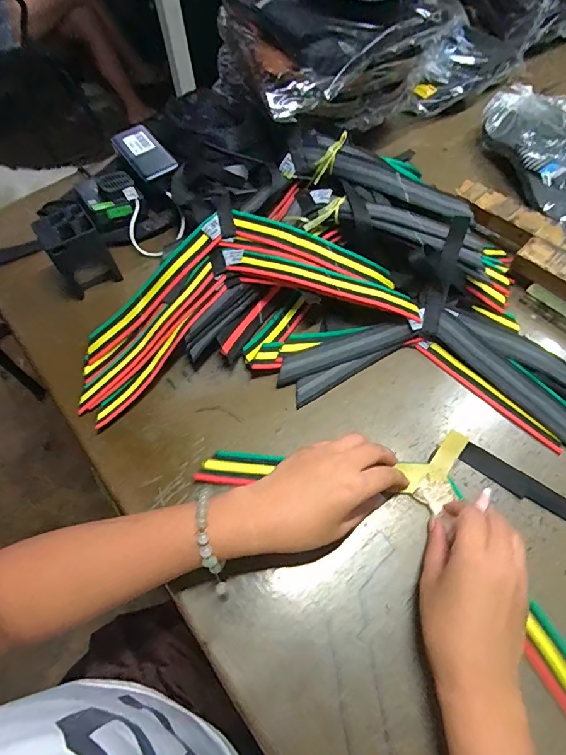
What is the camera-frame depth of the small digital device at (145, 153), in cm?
55.8
